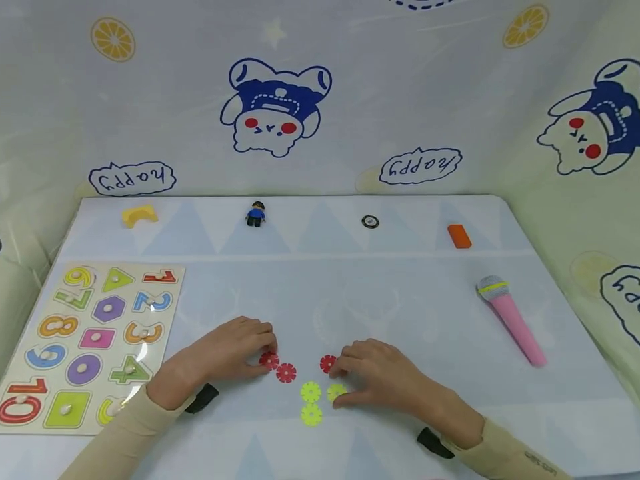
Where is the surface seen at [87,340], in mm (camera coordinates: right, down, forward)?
(-377, 182, 475)

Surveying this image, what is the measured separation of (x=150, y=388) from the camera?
376 millimetres

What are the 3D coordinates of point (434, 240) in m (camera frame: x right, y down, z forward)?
(0.245, 0.001, 0.702)

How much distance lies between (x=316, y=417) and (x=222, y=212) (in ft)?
1.531

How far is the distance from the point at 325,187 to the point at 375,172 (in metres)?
0.118

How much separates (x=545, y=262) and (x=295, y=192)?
1.856 feet

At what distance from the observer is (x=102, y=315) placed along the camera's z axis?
1.649ft

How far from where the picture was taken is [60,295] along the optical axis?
1.676 feet

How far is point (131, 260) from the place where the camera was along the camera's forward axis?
0.576 meters

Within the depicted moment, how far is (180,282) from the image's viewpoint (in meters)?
0.565

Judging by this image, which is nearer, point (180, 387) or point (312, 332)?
point (180, 387)

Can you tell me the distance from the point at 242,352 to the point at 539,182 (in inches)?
27.87

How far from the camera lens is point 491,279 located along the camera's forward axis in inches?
24.02

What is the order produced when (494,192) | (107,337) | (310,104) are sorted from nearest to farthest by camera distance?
(107,337) → (310,104) → (494,192)

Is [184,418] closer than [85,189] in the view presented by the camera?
Yes

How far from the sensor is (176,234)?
0.628m

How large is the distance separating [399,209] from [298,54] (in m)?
0.420

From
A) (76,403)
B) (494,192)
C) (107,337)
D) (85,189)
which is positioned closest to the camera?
(76,403)

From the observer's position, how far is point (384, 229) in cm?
70.3

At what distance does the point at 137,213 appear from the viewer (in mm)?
607

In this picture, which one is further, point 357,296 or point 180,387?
point 357,296

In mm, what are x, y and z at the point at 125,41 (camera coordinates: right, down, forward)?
(-288, -328, 439)

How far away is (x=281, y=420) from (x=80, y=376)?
0.313 meters
